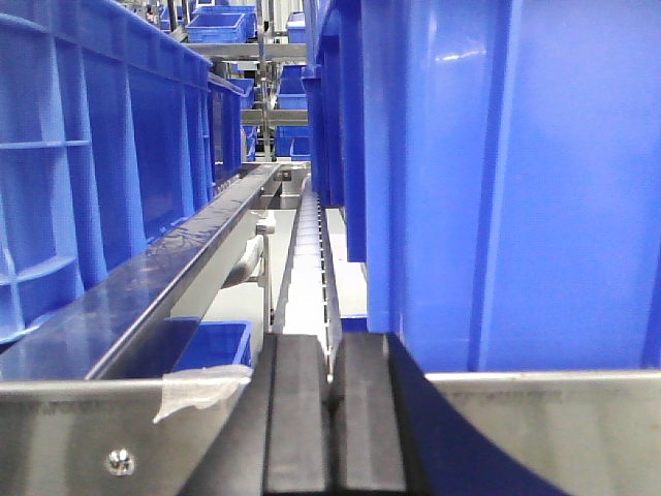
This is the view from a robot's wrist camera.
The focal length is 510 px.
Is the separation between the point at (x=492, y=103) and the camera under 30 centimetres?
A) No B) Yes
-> B
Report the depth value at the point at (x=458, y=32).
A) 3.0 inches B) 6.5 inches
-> B
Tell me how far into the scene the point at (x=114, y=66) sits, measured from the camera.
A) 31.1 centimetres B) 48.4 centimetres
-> A
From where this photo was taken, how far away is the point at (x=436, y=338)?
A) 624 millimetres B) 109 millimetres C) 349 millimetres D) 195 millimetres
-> D
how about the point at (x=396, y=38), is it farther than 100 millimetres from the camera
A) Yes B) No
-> A
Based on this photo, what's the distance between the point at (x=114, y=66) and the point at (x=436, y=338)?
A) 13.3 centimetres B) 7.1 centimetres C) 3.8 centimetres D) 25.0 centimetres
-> D
